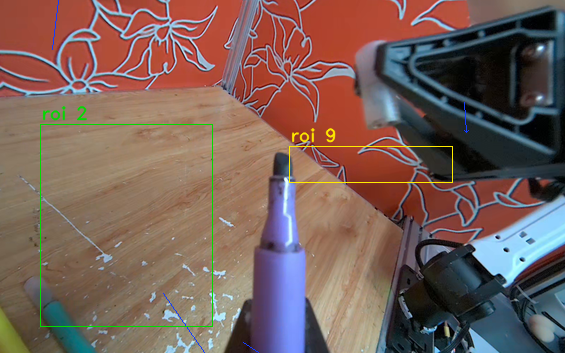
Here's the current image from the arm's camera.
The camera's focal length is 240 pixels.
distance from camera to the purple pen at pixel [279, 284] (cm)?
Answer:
It's about 6.1 cm away.
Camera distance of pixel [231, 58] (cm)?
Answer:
Pixel [231, 58] sits about 82.3 cm away.
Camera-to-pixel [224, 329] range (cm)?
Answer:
Somewhere near 29.1 cm.
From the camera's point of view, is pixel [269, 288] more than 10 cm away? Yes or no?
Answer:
no
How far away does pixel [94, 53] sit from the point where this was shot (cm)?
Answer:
The camera is 49.3 cm from pixel [94, 53].
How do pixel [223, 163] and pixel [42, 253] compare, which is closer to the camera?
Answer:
Pixel [42, 253] sits closer.
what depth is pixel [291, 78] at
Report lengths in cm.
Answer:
Its depth is about 76.1 cm.
